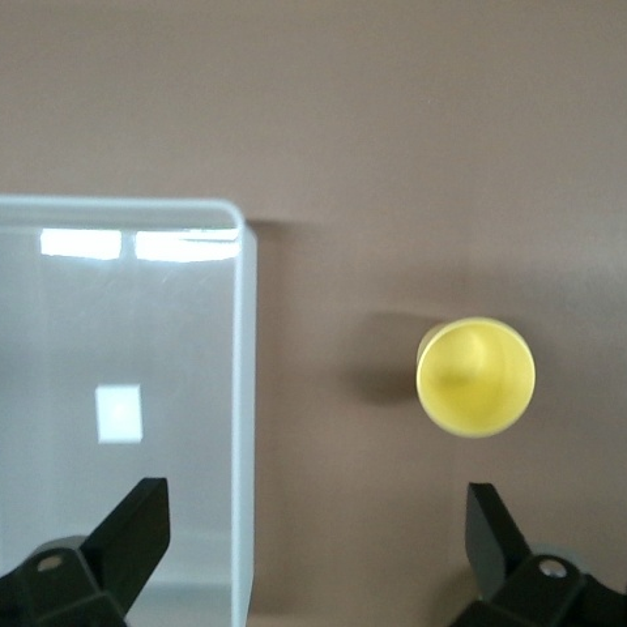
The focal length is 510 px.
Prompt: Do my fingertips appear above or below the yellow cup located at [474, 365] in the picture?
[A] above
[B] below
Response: [B] below

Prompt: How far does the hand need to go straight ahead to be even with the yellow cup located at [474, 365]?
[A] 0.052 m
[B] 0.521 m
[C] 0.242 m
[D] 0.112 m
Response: [C] 0.242 m

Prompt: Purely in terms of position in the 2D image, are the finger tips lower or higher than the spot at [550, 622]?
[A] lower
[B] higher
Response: [B] higher

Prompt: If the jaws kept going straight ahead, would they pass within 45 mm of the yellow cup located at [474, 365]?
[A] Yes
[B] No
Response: [B] No

